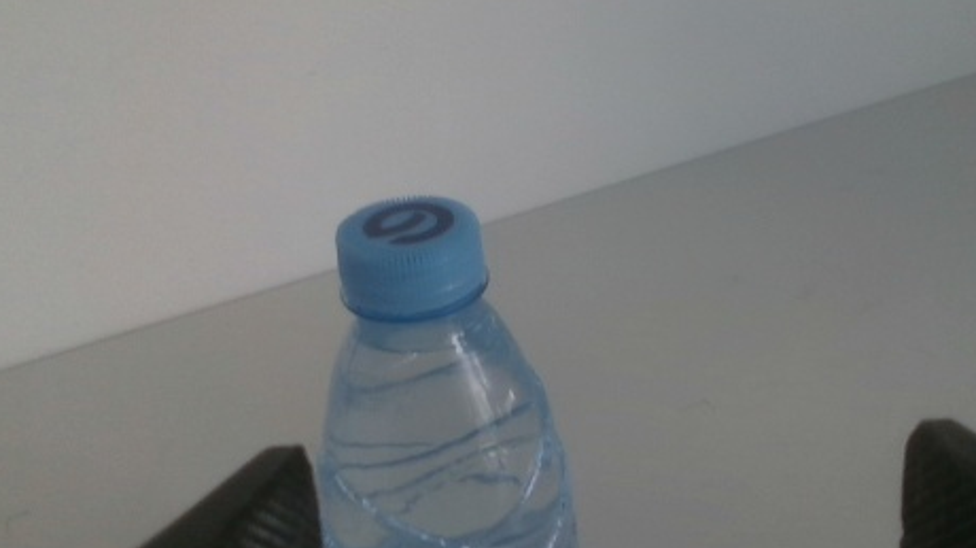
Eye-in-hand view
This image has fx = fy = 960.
Should the end effector go left or right so it's aligned with the bottle seen at (438, 481)? Answer in JSON. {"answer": "left"}
How much farther forward along the tool axis is the bottle seen at (438, 481) than the fingertips (cm)? Answer in JSON. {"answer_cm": 8.5}
